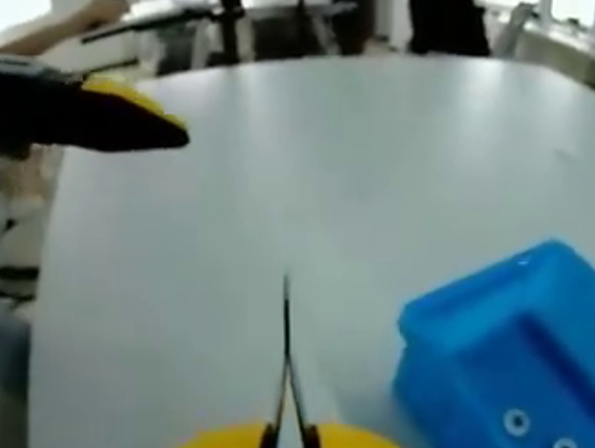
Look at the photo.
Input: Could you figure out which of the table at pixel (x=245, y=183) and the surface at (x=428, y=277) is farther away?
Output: The table at pixel (x=245, y=183).
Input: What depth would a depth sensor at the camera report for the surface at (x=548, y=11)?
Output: Around 388.3 centimeters.
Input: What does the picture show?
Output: A blurry wrist-camera view of a white tabletop with a blue plastic object on the right and a black and yellow object at the upper left.
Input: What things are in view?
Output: White table, blue plastic object, black and yellow object, gripper tips
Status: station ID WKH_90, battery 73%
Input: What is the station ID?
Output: WKH_90
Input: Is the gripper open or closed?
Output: It looks closed.
